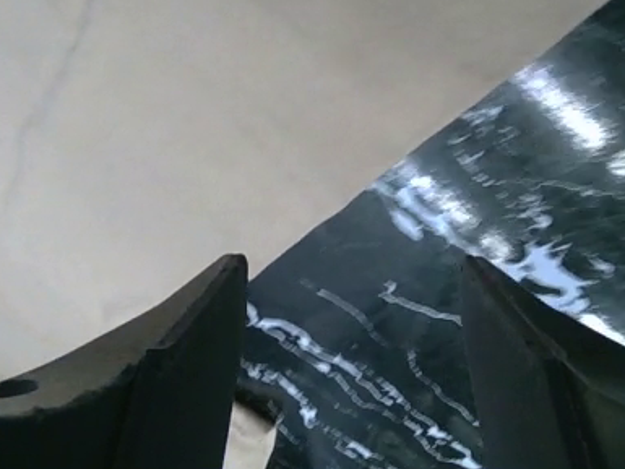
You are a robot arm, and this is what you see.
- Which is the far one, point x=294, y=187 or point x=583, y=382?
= point x=294, y=187
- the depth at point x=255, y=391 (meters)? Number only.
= 0.392
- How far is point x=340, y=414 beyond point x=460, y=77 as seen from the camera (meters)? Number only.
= 0.179
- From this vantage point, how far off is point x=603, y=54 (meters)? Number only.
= 0.167
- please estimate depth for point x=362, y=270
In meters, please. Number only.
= 0.272
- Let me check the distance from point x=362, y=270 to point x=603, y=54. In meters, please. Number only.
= 0.137
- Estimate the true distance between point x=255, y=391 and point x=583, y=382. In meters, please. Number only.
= 0.331
